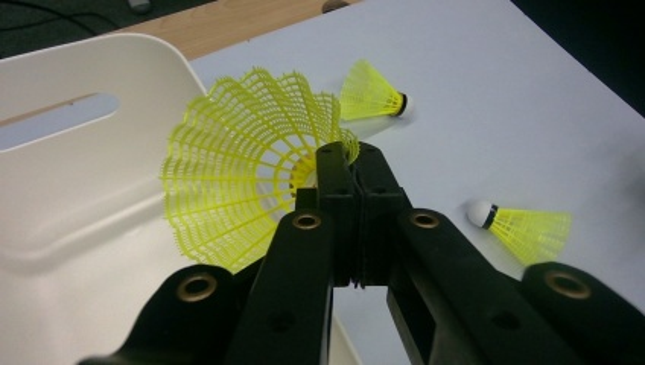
From the camera, how far is the white bin at pixel 69,175? Reply in plain English. -> Judging by eye, the white bin at pixel 69,175 is 251 mm from the camera.
Please report the distance between the lens and pixel 621,81. Reply in plain English. -> The range from the camera to pixel 621,81 is 480 mm.
What's the distance to pixel 154,113 from the camera position? Reply in plain English. -> Judging by eye, pixel 154,113 is 246 mm from the camera.
Is pixel 305,32 more in the foreground than pixel 43,215? -> No
depth from camera for pixel 117,233
Reply in plain English. -> Pixel 117,233 lies at roughly 283 mm from the camera.
Need depth of pixel 93,76 from the camera. Reply in plain English. -> Looking through the camera, pixel 93,76 is about 204 mm away.
